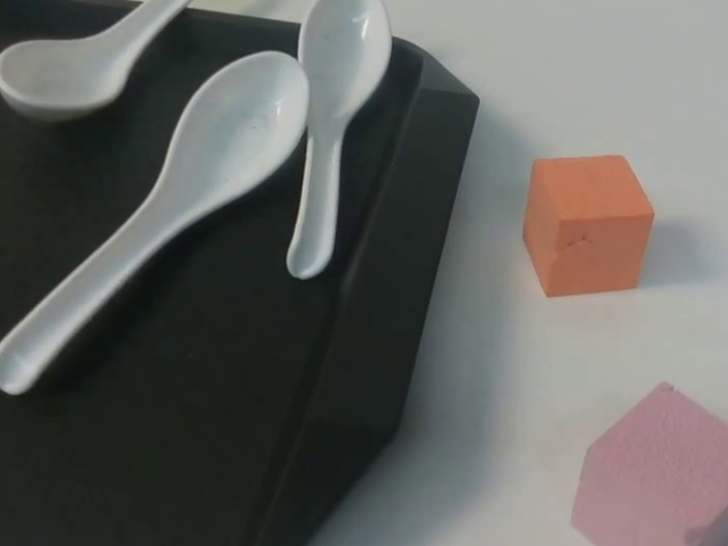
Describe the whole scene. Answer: Three spoons lie in or over a tray with angled corners on the left side of the view. To the right, two blocks sit on a pale surface, one of them cut off by the edge of the picture. Soft shadows fall beside the tray and the blocks.
How far off is the point at (691, 419) from whoever took this picture in millimeters? Answer in a sentence. Answer: The range from the camera to the point at (691, 419) is 220 millimetres.
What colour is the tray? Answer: Black
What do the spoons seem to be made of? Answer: Glazed ceramic or smooth plastic
The small pink block at (662, 481) is how far from the camera in millimeters? Answer in a sentence. Answer: From where the picture was taken, the small pink block at (662, 481) is about 209 millimetres away.
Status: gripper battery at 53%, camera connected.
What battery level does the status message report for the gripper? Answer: 53%
